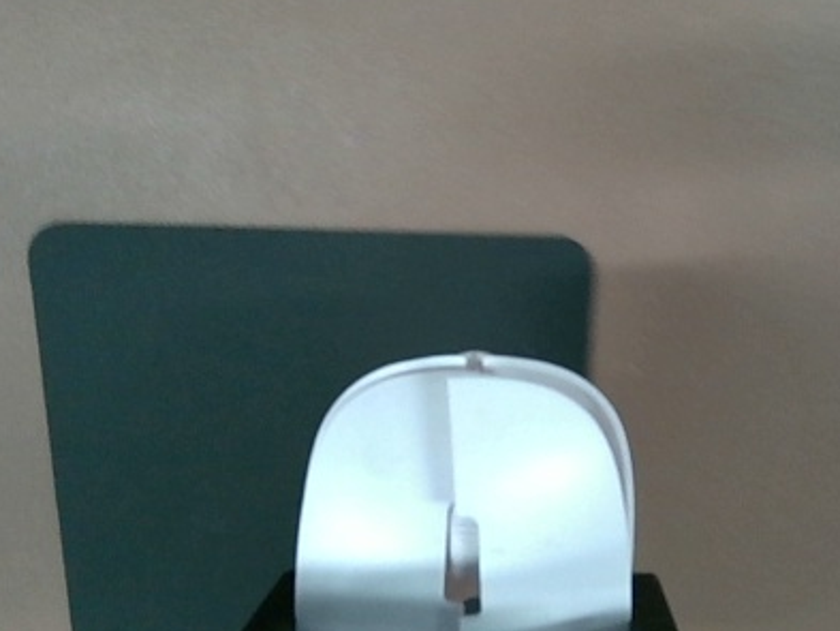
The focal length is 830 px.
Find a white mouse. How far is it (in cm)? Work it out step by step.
Location: (464, 578)
Opposite edges: (296, 592), (629, 592)
Apparent size = 629 - 296 = 333 px
Actual size ≈ 5.7 cm
Depth = focal length * actual size / apparent size = 830 * 5.7 / 333 = 14.2 cm
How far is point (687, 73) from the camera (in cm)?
22.1
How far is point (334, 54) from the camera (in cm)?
22.2
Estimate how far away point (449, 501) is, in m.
0.137
